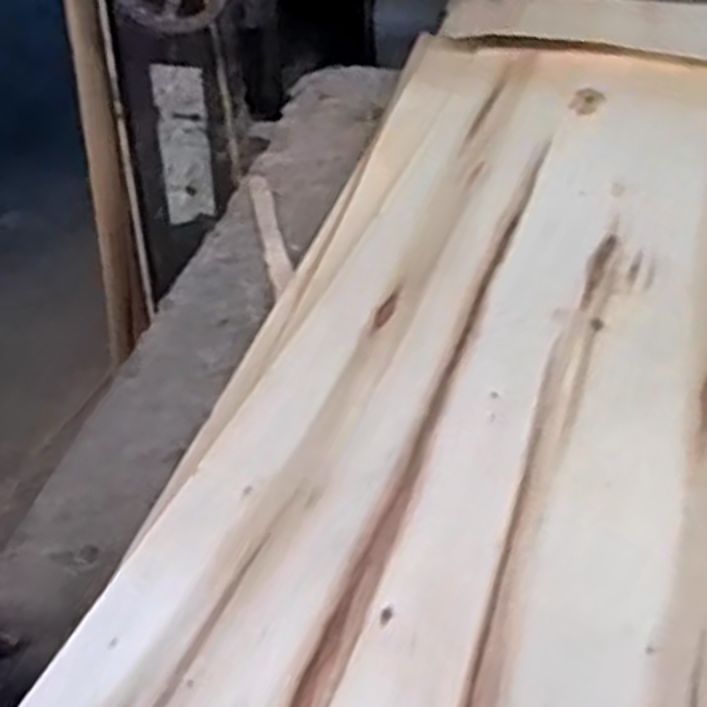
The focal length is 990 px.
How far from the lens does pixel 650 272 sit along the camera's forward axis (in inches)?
36.28

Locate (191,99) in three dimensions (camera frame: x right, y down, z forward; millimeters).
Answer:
(-216, -338, 1284)

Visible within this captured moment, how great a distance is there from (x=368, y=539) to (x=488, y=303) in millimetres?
299

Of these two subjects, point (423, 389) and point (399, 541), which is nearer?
point (399, 541)

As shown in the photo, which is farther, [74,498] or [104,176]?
[104,176]

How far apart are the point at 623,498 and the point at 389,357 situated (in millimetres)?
210

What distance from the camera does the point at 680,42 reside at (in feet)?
3.89

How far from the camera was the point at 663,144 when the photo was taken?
3.471 feet

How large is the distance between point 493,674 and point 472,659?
14 mm

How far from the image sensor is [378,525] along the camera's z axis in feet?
2.19

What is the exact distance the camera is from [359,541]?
655 millimetres

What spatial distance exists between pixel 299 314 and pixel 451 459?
0.23 meters

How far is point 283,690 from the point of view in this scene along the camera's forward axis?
1.842ft

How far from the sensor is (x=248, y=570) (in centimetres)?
62.7

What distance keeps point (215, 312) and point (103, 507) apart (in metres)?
0.25

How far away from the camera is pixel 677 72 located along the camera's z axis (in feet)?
3.75

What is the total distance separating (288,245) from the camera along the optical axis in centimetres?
106.4

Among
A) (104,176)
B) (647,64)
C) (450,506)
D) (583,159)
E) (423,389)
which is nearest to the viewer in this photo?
(450,506)

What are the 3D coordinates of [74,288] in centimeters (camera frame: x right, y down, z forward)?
(-71.8, -16.6, 249.0)

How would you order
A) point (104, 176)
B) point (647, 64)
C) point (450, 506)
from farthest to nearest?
point (104, 176) → point (647, 64) → point (450, 506)

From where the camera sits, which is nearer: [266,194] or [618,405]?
[618,405]

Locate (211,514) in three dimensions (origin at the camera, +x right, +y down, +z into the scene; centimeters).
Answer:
(-9.3, 10.5, 65.4)

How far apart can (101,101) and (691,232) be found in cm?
77.8
